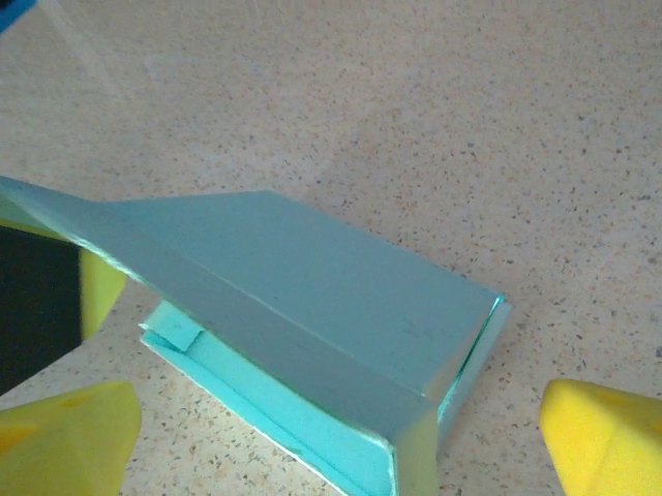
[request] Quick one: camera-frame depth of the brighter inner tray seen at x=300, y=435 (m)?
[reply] About 0.200 m
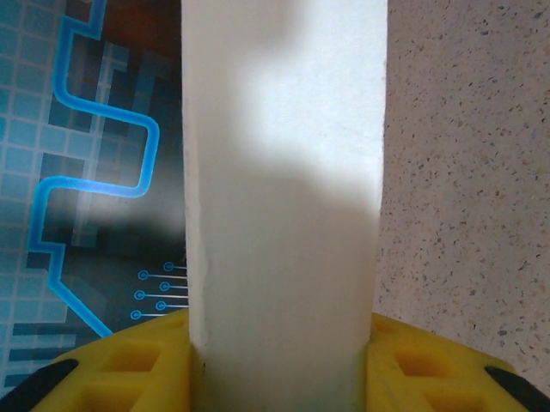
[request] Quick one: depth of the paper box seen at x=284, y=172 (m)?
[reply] About 0.065 m
